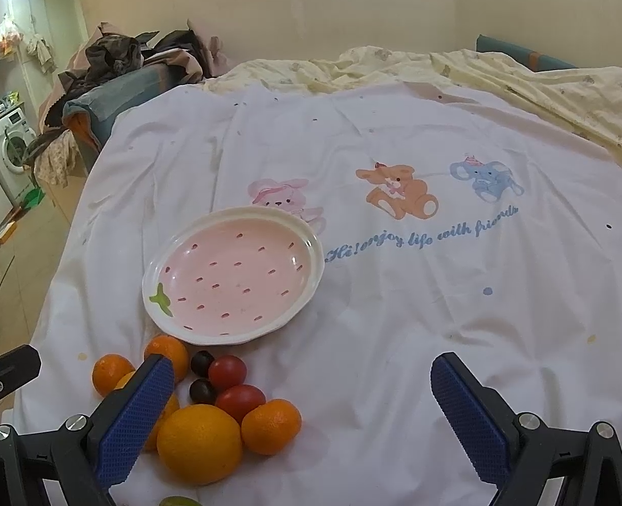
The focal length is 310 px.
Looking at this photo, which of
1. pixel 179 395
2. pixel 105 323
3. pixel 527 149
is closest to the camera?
pixel 179 395

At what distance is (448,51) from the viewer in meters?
1.426

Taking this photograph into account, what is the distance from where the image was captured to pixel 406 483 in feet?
0.519

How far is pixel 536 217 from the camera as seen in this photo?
1.114 feet

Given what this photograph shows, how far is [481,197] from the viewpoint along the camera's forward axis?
0.392 metres

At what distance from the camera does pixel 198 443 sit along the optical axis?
0.538ft

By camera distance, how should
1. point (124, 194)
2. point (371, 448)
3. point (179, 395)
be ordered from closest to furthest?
point (371, 448)
point (179, 395)
point (124, 194)

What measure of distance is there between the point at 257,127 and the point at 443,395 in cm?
61.5

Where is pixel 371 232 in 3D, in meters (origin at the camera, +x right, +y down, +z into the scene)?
(0.070, -0.024, 0.357)

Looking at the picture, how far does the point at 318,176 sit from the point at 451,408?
0.416m

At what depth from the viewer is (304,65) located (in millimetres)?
968

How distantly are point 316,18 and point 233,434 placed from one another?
69.50 inches

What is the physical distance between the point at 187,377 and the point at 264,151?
0.421 metres

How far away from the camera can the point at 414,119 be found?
60.7 centimetres

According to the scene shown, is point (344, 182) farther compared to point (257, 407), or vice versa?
point (344, 182)

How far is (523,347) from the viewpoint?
232 millimetres

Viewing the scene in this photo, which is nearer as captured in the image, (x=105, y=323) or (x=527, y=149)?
(x=105, y=323)

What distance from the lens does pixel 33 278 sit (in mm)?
1102

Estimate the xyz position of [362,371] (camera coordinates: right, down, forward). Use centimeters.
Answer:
(4.1, 9.3, 23.3)

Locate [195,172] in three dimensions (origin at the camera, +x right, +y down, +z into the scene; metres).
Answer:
(-0.197, -0.140, 0.500)

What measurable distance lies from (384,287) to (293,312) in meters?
0.090

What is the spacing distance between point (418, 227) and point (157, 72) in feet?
2.844

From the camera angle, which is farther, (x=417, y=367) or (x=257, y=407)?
(x=417, y=367)
